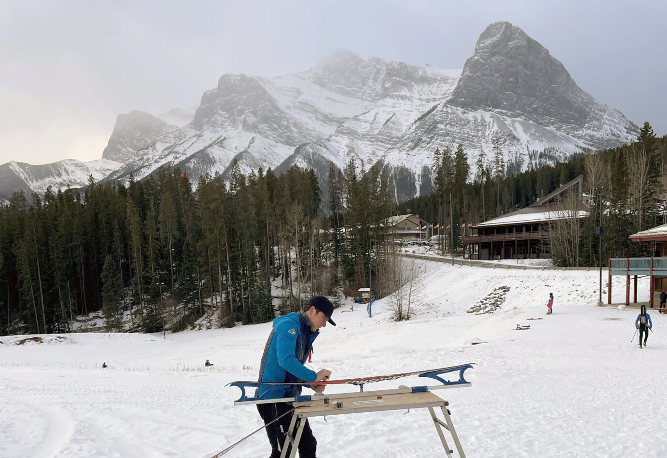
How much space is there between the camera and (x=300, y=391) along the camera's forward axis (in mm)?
3803

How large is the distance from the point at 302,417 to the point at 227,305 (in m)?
41.9

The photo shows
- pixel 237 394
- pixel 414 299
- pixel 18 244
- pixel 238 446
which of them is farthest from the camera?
pixel 18 244

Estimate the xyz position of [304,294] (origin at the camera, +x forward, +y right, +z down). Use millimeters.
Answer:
(43019, -3311, 7445)

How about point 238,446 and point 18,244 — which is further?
point 18,244

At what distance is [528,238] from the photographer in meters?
48.5

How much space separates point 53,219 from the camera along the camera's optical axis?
51.2 metres

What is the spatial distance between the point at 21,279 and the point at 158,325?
17.5m

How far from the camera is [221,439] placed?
19.7 ft

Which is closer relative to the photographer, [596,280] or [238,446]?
[238,446]

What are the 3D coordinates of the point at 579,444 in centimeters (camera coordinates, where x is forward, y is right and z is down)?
(566, 368, 323)

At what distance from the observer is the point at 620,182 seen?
38.1 m

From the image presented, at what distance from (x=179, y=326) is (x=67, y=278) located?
17.2 meters

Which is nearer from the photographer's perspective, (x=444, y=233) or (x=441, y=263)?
(x=441, y=263)

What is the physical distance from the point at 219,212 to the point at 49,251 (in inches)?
873

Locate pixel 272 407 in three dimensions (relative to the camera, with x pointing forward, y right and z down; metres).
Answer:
(3.66, -0.59, 1.73)

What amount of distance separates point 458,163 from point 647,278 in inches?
1306

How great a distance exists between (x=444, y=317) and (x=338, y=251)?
78.4 ft

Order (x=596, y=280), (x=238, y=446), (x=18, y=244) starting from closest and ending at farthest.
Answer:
(x=238, y=446)
(x=596, y=280)
(x=18, y=244)

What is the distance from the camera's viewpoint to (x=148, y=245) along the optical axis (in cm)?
4615

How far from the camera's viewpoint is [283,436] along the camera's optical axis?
3.67 meters

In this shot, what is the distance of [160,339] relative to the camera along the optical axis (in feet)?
113

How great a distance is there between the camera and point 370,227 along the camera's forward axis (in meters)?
47.4
